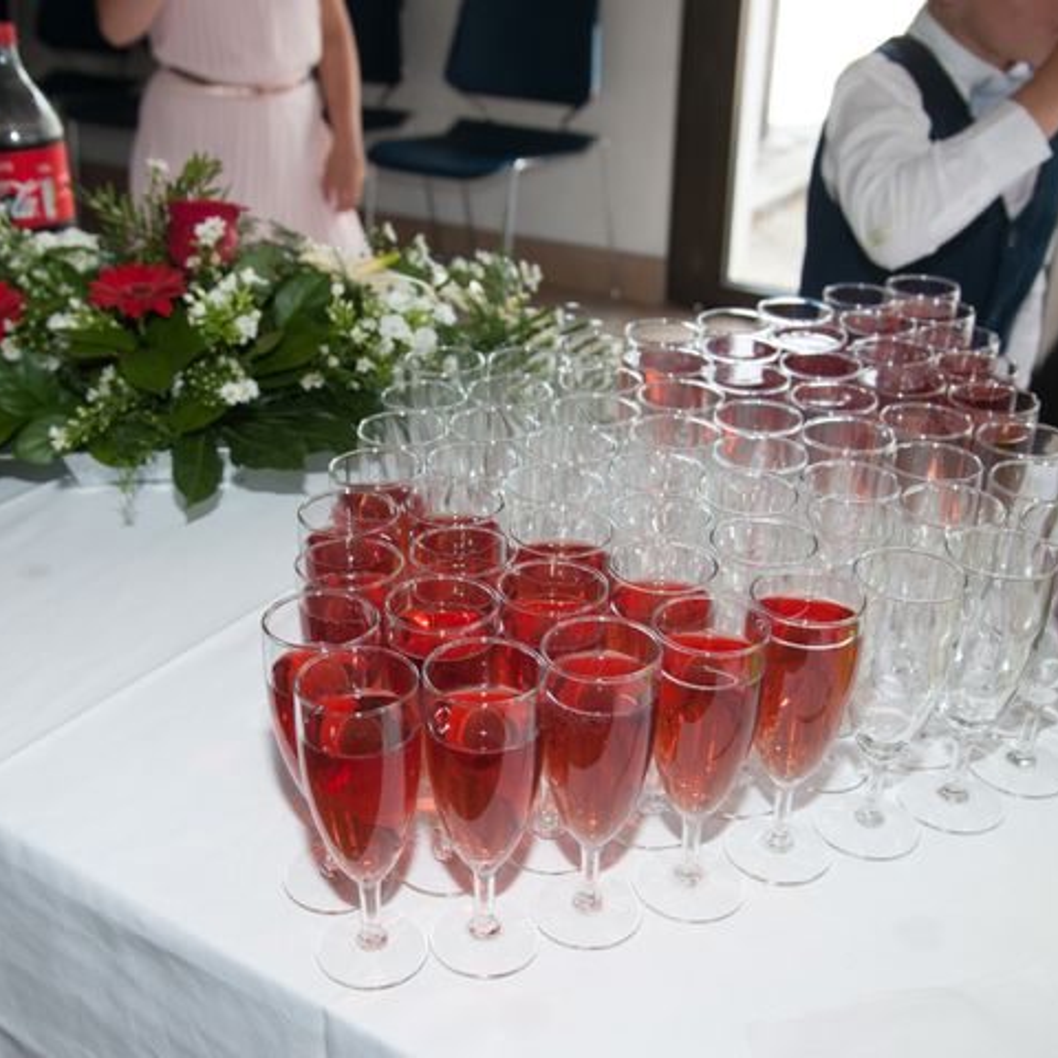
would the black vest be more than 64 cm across nope
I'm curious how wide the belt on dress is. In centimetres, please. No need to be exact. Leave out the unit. 2
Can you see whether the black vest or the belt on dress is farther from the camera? belt on dress
